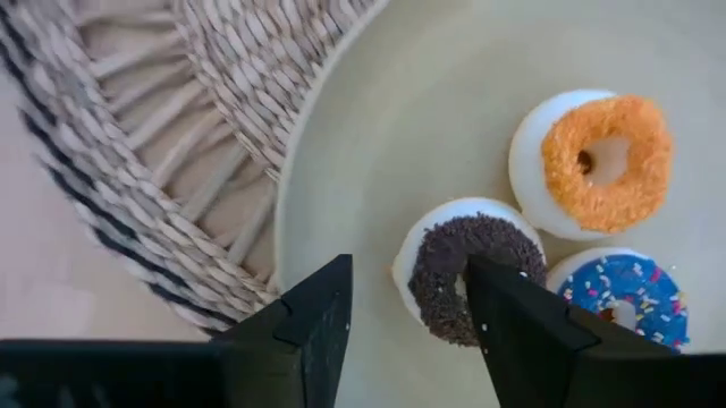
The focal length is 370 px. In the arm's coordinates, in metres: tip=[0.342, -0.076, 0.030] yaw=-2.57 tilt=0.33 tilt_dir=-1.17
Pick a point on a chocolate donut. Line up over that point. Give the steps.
Chocolate donut: pixel (440, 272)
Spot straight below the gripper: (399, 271)
Error right in the picture ≈ 0.010 m
Error up in the picture ≈ 0.002 m
Picture right, in the arm's axes = (cos(yaw), sin(yaw)) = (cos(-2.57), sin(-2.57)) = (-0.841, -0.541)
Picture up, in the arm's axes = (-sin(yaw), cos(yaw)) = (0.541, -0.841)
Move = error right * picture right + error up * picture up = 0.010 * (-0.841, -0.541) + 0.002 * (0.541, -0.841) = (-0.007, -0.007) m
Goal = tip + move = (0.342, -0.076) + (-0.007, -0.007) = (0.335, -0.083) m
Distance to move = sqrt((-0.007)^2 + (-0.007)^2) = 0.010 m
Lined up already (within 0.02 m)? 0.010 < 0.02, so yes
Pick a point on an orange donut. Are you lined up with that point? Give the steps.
Orange donut: pixel (598, 161)
Spot straight below the gripper: (399, 271)
Error right in the picture ≈ 0.067 m
Error up in the picture ≈ 0.034 m
Picture right, in the arm's axes = (cos(yaw), sin(yaw)) = (cos(-2.57), sin(-2.57)) = (-0.841, -0.541)
Picture up, in the arm's axes = (-sin(yaw), cos(yaw)) = (0.541, -0.841)
Move = error right * picture right + error up * picture up = 0.067 * (-0.841, -0.541) + 0.034 * (0.541, -0.841) = (-0.038, -0.065) m
Goal = tip + move = (0.342, -0.076) + (-0.038, -0.065) = (0.304, -0.141) m
Distance to move = sqrt((-0.038)^2 + (-0.065)^2) = 0.075 m
Lined up (within 0.02 m)? 0.075 >= 0.02, so no
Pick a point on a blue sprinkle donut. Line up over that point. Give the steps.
Blue sprinkle donut: pixel (623, 297)
Spot straight below the gripper: (399, 271)
Error right in the picture ≈ 0.072 m
Error up in the picture ≈ -0.010 m
Picture right, in the arm's axes = (cos(yaw), sin(yaw)) = (cos(-2.57), sin(-2.57)) = (-0.841, -0.541)
Picture up, in the arm's axes = (-sin(yaw), cos(yaw)) = (0.541, -0.841)
Move = error right * picture right + error up * picture up = 0.072 * (-0.841, -0.541) + (-0.010) * (0.541, -0.841) = (-0.066, -0.031) m
Goal = tip + move = (0.342, -0.076) + (-0.066, -0.031) = (0.276, -0.107) m
Distance to move = sqrt((-0.066)^2 + (-0.031)^2) = 0.073 m
Lined up already (within 0.02 m)? 0.073 >= 0.02, so no
